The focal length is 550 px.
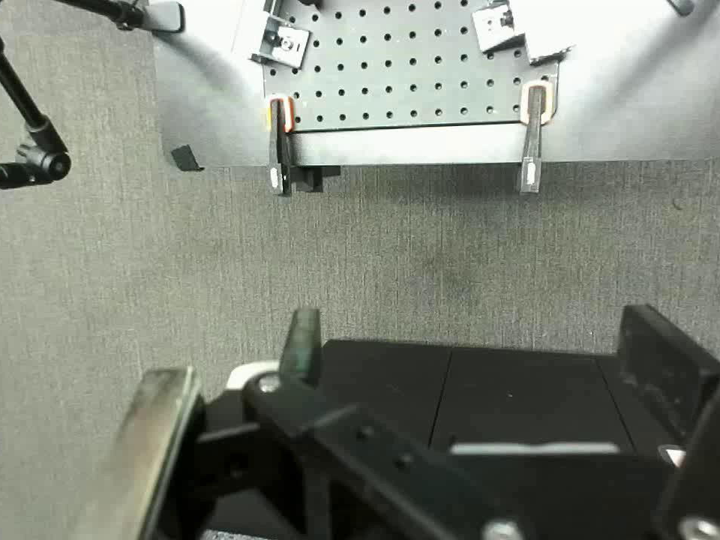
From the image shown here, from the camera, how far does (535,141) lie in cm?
53.3

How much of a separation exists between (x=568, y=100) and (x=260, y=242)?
1092mm

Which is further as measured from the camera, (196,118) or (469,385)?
(469,385)

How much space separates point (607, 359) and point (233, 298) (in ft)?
3.24

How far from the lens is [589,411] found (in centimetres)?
99.4

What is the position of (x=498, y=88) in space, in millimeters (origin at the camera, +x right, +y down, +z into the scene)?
(139, -182, 548)

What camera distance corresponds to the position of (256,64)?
615 millimetres

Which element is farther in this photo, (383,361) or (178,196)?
(178,196)

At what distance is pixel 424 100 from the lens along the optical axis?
570 mm

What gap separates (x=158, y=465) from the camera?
91 mm

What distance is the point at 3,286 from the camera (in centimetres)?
179.5

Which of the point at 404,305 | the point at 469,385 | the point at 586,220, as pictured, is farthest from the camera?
the point at 404,305

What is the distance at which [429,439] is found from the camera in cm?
92.0

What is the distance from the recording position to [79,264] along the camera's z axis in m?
1.70

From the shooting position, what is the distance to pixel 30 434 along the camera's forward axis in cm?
191.0

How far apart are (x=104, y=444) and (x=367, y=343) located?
102.1cm

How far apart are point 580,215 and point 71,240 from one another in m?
1.45

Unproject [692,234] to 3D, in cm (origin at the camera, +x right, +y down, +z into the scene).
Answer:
(75.1, -8.1, 122.3)

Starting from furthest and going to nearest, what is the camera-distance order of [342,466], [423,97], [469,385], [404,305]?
[404,305] > [469,385] > [423,97] > [342,466]

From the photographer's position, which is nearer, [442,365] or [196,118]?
[196,118]

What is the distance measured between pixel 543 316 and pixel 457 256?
0.26 metres

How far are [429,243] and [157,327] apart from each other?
86.7 centimetres

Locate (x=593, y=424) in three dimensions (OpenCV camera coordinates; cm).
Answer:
(40.8, 26.9, 94.9)
